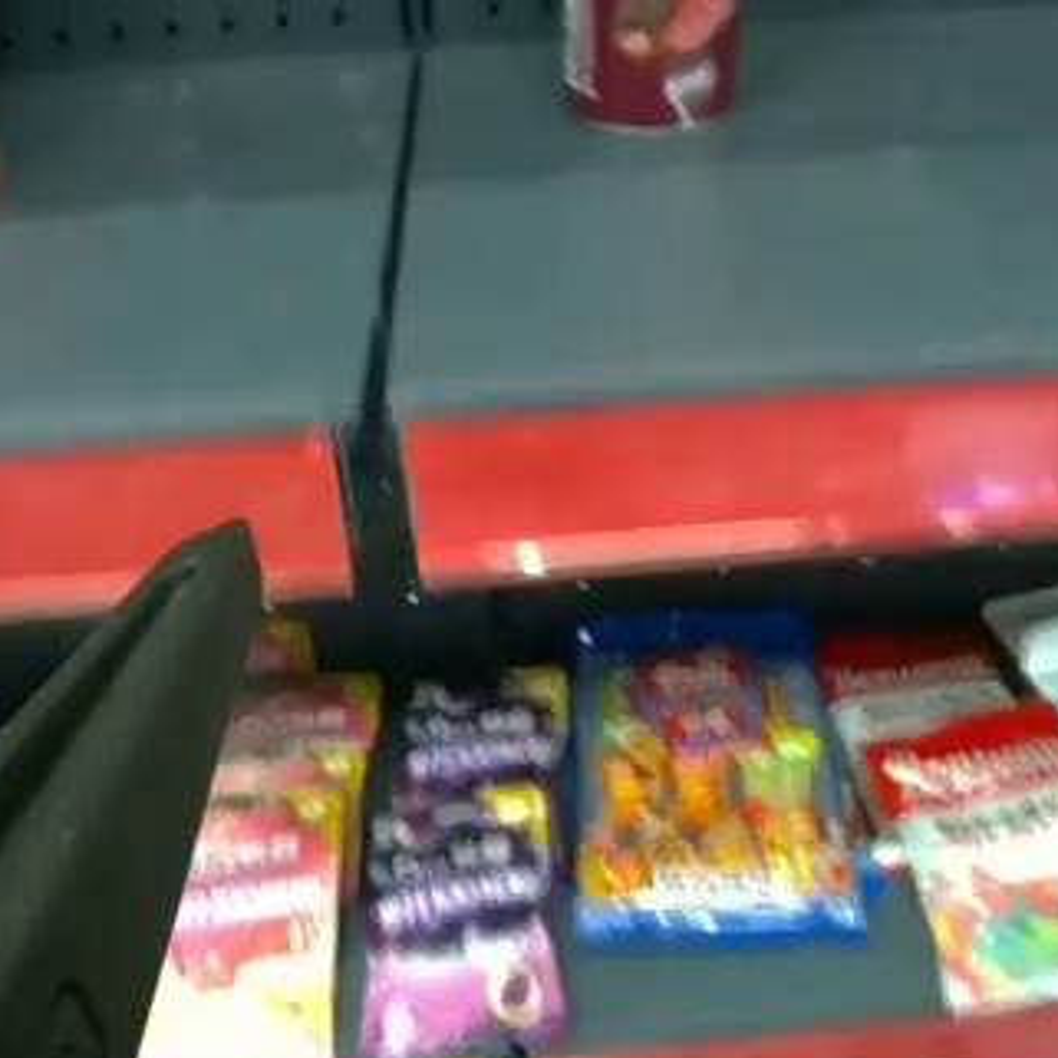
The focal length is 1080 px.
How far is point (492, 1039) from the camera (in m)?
0.563
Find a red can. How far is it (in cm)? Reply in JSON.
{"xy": [650, 84], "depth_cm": 38.8}
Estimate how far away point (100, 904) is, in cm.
8.5
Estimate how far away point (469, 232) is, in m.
0.349
